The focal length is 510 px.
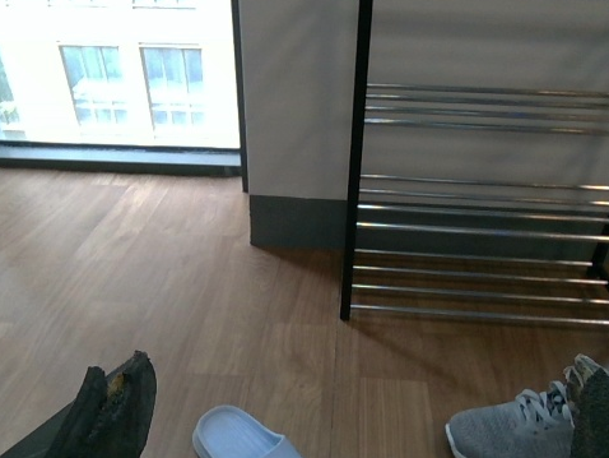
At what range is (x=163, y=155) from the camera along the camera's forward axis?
5.008 feet

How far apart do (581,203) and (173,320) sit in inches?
29.56

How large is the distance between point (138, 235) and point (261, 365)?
523mm

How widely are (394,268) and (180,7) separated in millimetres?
1032

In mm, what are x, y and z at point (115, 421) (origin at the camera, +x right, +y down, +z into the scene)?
(-30, 31, 79)

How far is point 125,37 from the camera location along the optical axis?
1.554 meters

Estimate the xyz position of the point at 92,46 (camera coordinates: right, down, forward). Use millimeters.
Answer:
(-641, -548, 1575)

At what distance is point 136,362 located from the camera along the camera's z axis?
0.297 ft

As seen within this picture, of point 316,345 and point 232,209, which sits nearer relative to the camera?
point 316,345

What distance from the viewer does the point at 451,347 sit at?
0.805 m

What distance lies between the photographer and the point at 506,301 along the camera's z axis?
0.905m

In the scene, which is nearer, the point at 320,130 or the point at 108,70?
the point at 320,130

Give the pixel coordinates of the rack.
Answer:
(515, 194)

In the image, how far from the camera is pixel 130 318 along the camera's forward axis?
888mm

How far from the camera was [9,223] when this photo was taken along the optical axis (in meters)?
1.226

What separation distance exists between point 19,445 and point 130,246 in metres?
1.094

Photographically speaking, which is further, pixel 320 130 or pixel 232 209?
pixel 232 209

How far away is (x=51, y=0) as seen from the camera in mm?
1519
